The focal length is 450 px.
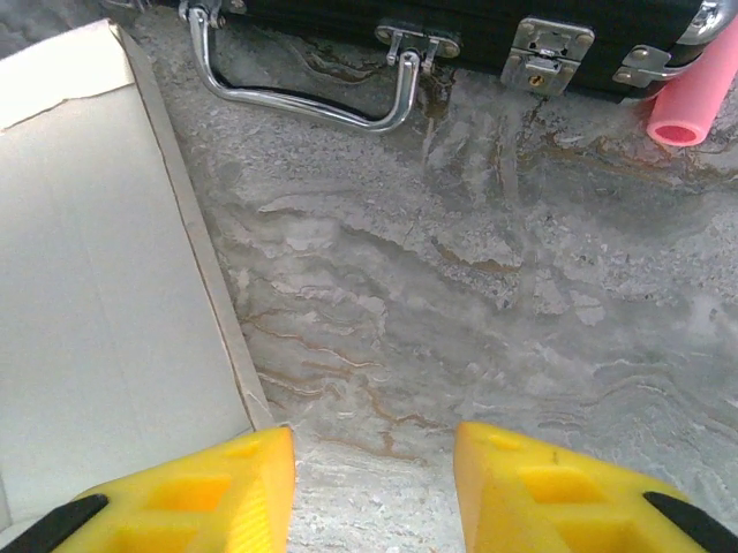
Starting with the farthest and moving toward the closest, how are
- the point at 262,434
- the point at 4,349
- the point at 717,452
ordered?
the point at 4,349 → the point at 717,452 → the point at 262,434

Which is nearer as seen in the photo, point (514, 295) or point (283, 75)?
point (514, 295)

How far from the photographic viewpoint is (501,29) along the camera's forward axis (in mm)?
166

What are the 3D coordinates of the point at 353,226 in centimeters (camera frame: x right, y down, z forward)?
(-0.8, -2.3, 20.5)

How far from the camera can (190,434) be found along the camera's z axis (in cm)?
19.8

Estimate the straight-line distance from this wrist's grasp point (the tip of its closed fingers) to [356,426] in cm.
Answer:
10.3

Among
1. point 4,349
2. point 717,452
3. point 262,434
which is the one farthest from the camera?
point 4,349

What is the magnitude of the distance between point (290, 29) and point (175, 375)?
0.168 m

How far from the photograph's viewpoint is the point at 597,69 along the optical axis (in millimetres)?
172

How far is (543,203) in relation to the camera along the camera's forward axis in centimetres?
19.8

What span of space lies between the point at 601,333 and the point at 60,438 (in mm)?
244

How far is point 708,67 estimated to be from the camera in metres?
0.175

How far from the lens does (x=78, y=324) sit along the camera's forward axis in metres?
0.210

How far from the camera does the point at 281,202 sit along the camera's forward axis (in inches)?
8.25

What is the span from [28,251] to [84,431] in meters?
0.092

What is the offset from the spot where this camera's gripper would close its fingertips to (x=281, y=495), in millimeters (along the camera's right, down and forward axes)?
(-18, 6, -9)

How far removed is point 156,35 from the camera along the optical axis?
228 millimetres

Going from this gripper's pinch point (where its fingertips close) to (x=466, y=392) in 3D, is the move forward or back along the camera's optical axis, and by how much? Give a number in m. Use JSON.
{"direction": "forward", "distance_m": 0.097}

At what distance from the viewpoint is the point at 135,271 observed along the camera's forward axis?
0.693ft

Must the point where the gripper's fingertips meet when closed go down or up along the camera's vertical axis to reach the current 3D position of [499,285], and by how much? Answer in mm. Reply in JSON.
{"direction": "up", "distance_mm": 32}

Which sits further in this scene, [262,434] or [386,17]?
[386,17]

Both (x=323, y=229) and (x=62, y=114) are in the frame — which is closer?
(x=323, y=229)

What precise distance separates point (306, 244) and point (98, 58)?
0.424 feet

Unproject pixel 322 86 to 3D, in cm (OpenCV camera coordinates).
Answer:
(-2.3, -9.1, 21.6)

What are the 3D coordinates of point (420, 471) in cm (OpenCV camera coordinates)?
(2.1, 8.2, 18.8)

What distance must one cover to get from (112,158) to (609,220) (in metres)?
0.235

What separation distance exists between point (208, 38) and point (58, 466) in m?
0.204
